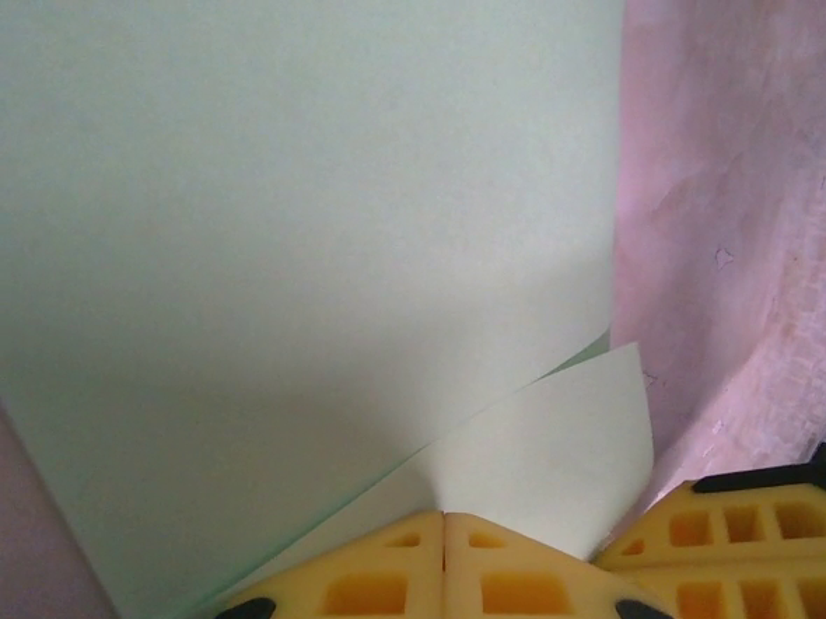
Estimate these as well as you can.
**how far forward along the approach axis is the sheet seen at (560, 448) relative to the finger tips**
26 millimeters.

